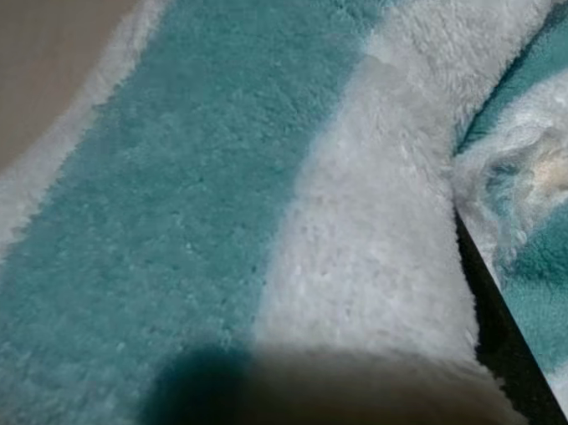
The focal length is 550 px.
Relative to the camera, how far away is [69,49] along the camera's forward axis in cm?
21.8

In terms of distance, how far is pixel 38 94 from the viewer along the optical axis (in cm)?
20.6

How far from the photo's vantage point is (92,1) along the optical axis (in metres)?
0.233

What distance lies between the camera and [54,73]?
21.2cm
